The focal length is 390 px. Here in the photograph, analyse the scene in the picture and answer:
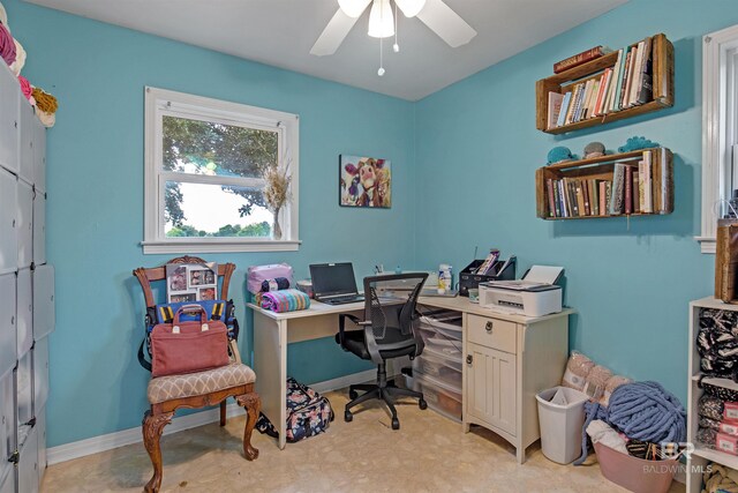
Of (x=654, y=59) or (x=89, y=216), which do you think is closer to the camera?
(x=654, y=59)

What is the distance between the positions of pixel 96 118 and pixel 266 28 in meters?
1.12

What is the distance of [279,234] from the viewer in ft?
9.57

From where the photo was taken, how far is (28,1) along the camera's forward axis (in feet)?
6.81

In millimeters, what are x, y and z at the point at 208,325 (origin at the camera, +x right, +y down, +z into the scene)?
(-909, 443, 2223)

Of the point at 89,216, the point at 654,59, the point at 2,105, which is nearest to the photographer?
the point at 2,105

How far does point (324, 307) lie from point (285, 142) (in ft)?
4.31

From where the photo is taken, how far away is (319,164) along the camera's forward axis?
10.2ft

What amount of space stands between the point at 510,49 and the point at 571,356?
2.03m

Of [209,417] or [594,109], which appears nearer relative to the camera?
[594,109]

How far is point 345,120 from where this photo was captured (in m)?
3.24

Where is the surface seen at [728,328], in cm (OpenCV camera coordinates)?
(150, 34, 165)

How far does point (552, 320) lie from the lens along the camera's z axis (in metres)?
2.29

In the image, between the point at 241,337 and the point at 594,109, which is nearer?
the point at 594,109

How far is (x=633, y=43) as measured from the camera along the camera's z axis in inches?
82.4

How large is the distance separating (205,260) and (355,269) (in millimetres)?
1214

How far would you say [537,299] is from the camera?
218cm

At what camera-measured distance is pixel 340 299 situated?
2793mm

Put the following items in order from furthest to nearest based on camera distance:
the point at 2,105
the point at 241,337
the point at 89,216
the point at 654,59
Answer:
the point at 241,337
the point at 89,216
the point at 654,59
the point at 2,105

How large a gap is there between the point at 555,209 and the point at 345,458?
1889 mm

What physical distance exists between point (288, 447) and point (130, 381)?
3.42 ft

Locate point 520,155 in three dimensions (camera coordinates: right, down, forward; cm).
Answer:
(105, -63, 273)

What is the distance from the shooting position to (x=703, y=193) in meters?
1.88
